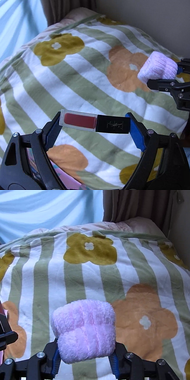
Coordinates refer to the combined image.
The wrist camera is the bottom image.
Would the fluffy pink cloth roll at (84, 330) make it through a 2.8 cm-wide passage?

No.

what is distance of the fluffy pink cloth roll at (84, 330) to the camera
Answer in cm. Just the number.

8.9

